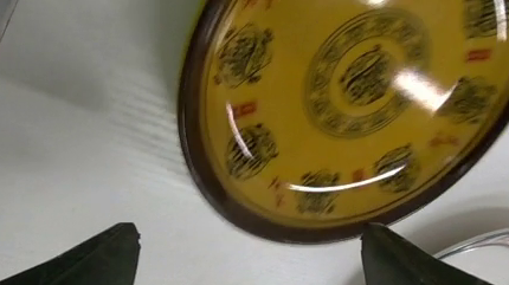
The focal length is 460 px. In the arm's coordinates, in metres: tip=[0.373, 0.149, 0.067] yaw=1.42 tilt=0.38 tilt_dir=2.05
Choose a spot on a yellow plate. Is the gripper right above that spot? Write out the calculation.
Yellow plate: pixel (368, 44)
Going straight down, the gripper lands at: (222, 173)
Error right in the picture ≈ 0.060 m
Error up in the picture ≈ 0.039 m
Picture right, in the arm's axes = (cos(yaw), sin(yaw)) = (cos(1.42), sin(1.42)) = (0.150, 0.989)
Picture up, in the arm's axes = (-sin(yaw), cos(yaw)) = (-0.989, 0.150)
Move = error right * picture right + error up * picture up = 0.060 * (0.150, 0.989) + 0.039 * (-0.989, 0.150) = (-0.030, 0.065) m
New position = tip + move = (0.373, 0.149) + (-0.030, 0.065) = (0.343, 0.214) m
Length of the move = sqrt((-0.030)^2 + 0.065^2) = 0.072 m
Lined up (within 0.02 m)? 0.072 >= 0.02, so no
